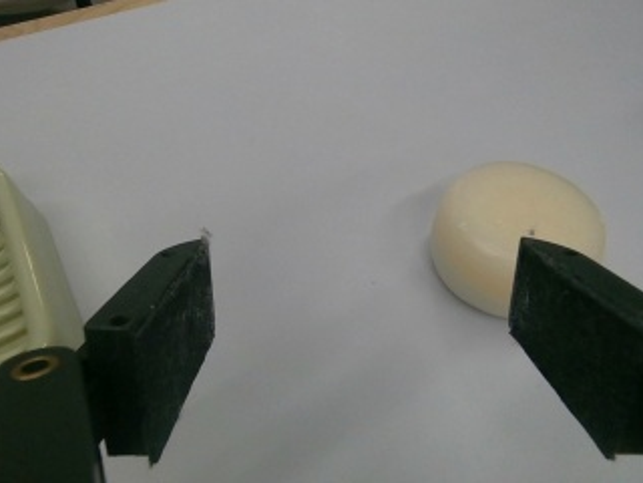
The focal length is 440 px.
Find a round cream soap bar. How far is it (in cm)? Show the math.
Location: (507, 202)
Edge pixels: (438, 273), (577, 189)
Size in pixels = √((577 − 438)² + (273 − 189)²) = 162 px
Real size ≈ 6.8 cm
Distance from the camera = focal length × real size / size in pixels = 440 × 6.8 / 162 = 18.5 cm
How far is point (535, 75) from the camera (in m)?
0.293
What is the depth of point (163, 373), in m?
0.074
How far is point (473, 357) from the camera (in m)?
0.173
